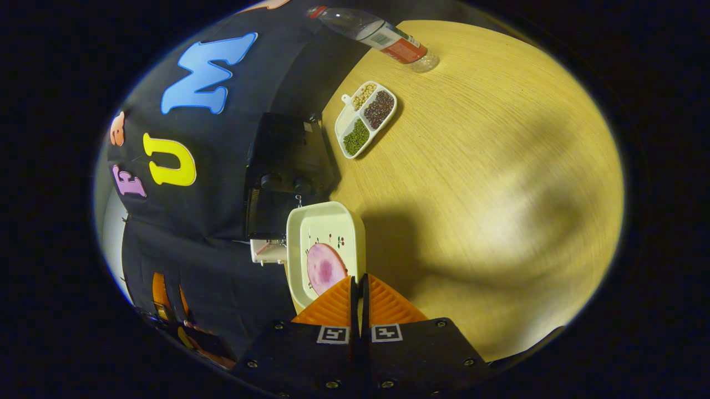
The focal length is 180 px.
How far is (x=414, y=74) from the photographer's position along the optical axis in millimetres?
209

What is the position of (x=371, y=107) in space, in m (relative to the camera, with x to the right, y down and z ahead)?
(0.027, -0.196, 0.275)

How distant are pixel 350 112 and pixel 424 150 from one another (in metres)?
0.21

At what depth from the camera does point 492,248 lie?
0.13 m

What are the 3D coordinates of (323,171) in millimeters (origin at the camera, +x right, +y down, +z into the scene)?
(-65, -72, 343)

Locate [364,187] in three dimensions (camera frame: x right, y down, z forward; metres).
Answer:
(0.014, -0.033, 0.306)

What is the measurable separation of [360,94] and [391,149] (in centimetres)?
17.2

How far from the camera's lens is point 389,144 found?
0.26 m

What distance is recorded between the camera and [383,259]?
0.26 meters

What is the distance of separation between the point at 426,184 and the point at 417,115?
0.379 ft

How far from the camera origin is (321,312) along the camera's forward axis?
8.3cm

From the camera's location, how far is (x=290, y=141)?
1.126ft

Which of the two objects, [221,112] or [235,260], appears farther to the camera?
[235,260]

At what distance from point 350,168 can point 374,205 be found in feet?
0.36

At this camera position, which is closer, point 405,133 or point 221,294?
point 405,133

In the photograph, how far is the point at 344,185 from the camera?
35.9cm

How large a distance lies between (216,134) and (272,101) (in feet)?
0.77

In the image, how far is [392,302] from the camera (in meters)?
0.09

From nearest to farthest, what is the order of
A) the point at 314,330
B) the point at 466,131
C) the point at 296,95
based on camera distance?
the point at 314,330, the point at 466,131, the point at 296,95

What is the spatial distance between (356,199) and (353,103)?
22.7cm

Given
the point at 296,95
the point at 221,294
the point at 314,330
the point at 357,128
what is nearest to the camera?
the point at 314,330

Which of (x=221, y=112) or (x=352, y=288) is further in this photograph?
(x=221, y=112)

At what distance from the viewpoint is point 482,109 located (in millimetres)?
135
